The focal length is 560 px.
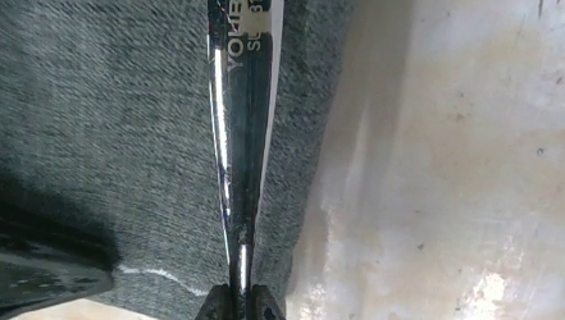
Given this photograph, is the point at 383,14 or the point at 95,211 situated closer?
the point at 383,14

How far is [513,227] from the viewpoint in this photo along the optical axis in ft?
0.487

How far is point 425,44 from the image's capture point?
129 millimetres

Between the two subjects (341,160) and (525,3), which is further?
(341,160)

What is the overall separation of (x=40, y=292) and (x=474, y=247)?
0.405 ft

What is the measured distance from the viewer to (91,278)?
0.153m

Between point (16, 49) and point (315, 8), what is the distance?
67mm

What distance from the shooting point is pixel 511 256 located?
153mm

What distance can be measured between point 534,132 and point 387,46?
1.58 inches

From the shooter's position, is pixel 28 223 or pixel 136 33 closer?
pixel 136 33

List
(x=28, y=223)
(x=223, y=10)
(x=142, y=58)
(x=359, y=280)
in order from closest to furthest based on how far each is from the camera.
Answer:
1. (x=223, y=10)
2. (x=142, y=58)
3. (x=28, y=223)
4. (x=359, y=280)

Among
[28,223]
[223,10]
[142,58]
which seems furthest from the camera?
[28,223]

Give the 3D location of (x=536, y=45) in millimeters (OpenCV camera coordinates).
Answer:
(54, -24, 123)

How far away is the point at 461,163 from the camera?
142mm

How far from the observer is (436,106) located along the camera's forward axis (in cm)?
13.7

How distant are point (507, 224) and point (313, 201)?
5.3 cm

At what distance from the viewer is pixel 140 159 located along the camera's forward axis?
0.479 ft

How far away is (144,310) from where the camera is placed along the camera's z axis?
0.555 feet

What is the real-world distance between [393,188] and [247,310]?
5.7 centimetres

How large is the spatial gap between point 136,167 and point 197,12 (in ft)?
0.159

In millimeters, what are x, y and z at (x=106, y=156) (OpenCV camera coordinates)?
(-46, -1, 145)

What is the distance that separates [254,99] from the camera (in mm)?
107

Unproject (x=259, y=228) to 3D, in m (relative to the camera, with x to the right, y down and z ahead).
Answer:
(-0.006, 0.018, 0.147)
